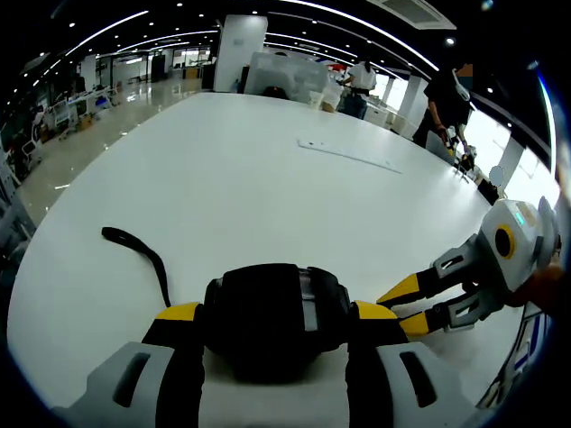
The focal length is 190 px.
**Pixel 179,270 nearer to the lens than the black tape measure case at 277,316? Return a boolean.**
False

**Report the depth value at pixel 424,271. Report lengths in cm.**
Its depth is about 14.8 cm.

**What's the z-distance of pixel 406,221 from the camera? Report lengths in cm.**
Pixel 406,221 sits about 29.8 cm away.

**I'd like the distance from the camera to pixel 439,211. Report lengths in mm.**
It's roughly 374 mm from the lens.

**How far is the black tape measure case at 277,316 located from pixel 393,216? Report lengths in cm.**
Looks like 29.8 cm.

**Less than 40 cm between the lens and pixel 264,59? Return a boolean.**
False

